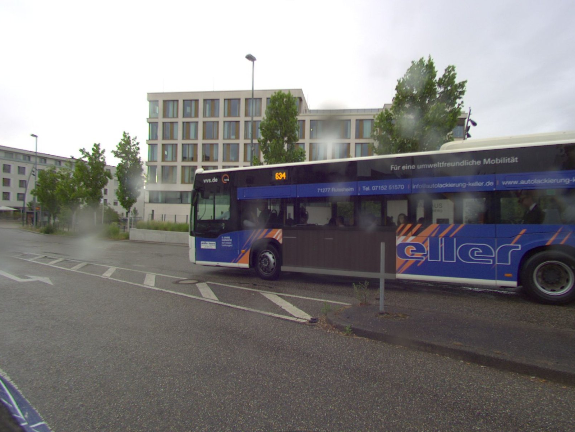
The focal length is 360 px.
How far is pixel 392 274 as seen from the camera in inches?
292

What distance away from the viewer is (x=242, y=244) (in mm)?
9123

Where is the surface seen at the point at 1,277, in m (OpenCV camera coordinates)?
(-7.76, 1.61, 9.86)

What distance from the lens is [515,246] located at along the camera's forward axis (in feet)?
21.0

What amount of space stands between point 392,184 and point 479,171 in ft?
5.30

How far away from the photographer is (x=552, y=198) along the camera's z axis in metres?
6.32

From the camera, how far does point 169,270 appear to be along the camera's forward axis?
427 inches

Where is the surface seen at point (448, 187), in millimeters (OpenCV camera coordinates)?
(3129, -548, 6918)

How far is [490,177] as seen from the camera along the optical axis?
6.60m

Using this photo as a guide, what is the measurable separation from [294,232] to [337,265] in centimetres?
127

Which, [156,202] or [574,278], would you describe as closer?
[574,278]

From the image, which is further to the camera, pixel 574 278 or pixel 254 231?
pixel 254 231

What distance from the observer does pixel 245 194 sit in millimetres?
9192

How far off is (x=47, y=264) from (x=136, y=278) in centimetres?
542

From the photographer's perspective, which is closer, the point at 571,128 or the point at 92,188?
the point at 571,128

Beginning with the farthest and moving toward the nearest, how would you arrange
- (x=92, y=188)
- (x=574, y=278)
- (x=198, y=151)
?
(x=198, y=151) → (x=92, y=188) → (x=574, y=278)

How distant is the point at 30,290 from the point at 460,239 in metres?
9.05

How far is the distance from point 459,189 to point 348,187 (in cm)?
222

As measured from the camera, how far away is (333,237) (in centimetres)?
798

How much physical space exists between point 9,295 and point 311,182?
6832mm

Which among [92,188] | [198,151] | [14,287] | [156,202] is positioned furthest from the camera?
[156,202]

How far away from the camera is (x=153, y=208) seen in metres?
55.3

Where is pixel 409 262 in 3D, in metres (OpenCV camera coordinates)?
(2.50, 0.91, 7.29)
